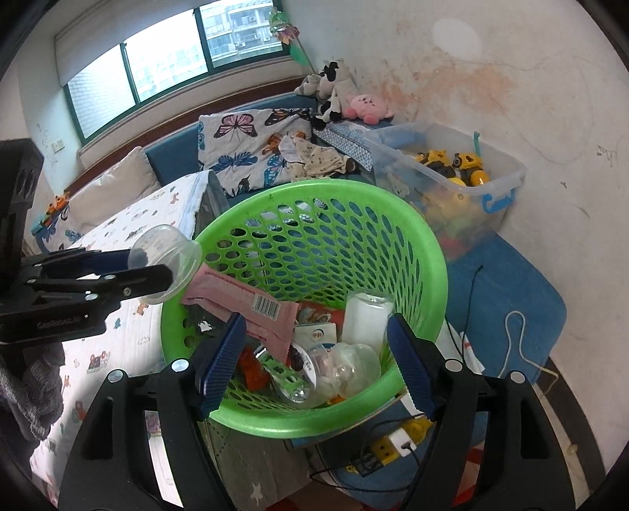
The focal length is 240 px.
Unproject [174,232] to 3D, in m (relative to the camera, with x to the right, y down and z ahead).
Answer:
(-0.109, -0.017, 0.162)

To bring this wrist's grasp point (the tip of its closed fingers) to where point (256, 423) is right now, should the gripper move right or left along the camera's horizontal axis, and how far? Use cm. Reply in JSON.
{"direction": "left", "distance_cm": 3.8}

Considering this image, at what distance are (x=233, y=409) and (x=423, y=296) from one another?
0.159m

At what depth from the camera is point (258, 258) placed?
334 mm

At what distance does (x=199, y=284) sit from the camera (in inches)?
9.07

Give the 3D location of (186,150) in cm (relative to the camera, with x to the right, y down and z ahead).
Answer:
(-68.8, -54.4, 106.4)

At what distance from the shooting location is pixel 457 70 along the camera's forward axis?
492 mm

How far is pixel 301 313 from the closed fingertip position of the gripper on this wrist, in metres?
0.260

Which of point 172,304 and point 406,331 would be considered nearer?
point 406,331

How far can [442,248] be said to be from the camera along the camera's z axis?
1.896 feet

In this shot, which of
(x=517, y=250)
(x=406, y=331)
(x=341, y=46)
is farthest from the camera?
(x=341, y=46)

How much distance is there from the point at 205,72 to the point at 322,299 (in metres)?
2.076

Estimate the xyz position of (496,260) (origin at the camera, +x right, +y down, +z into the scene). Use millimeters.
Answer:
(507, 19, 548)

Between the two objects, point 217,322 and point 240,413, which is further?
point 217,322

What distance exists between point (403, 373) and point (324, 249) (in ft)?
0.871

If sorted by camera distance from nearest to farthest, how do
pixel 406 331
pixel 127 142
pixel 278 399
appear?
pixel 406 331 < pixel 278 399 < pixel 127 142

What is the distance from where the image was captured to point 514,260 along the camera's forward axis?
0.532m

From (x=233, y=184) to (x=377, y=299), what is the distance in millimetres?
952

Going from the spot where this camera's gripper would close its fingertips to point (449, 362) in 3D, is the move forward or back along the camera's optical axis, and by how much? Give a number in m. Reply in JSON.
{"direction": "back", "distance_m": 0.057}

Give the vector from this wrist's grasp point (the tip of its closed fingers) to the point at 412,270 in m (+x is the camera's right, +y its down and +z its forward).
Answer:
(0.089, -0.021, 0.085)

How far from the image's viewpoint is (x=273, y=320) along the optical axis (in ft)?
0.810

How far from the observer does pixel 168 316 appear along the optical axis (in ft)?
0.651

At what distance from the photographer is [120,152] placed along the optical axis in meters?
1.116

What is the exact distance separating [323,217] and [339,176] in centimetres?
73.1

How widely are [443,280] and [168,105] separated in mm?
2076

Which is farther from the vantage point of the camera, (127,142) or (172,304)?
(127,142)

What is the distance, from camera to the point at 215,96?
4.819 feet
